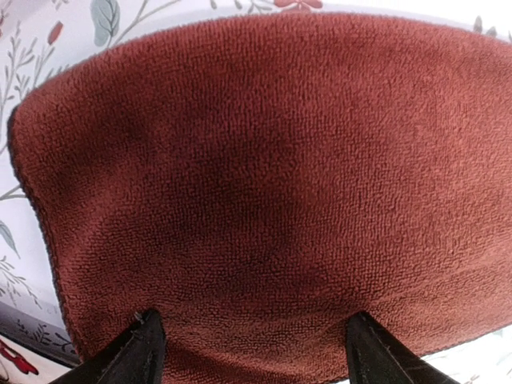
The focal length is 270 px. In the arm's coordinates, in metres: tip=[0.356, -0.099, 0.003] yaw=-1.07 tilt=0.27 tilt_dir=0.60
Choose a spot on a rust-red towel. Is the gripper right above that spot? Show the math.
Rust-red towel: pixel (260, 179)
Where the gripper would land: (254, 325)
Offset right in the image ~ 0.002 m
Offset up in the image ~ 0.056 m
Image right, in the arm's axes = (cos(yaw), sin(yaw)) = (cos(-1.07), sin(-1.07)) = (0.480, -0.877)
Image up, in the arm's axes = (-sin(yaw), cos(yaw)) = (0.877, 0.480)
Move = offset right * image right + offset up * image up = 0.002 * (0.480, -0.877) + 0.056 * (0.877, 0.480) = (0.050, 0.025) m
New position = tip + move = (0.356, -0.099) + (0.050, 0.025) = (0.406, -0.074) m
Length of the move = sqrt(0.050**2 + 0.025**2) = 0.056 m
Lined up (within 0.02 m)? 0.056 >= 0.02, so no
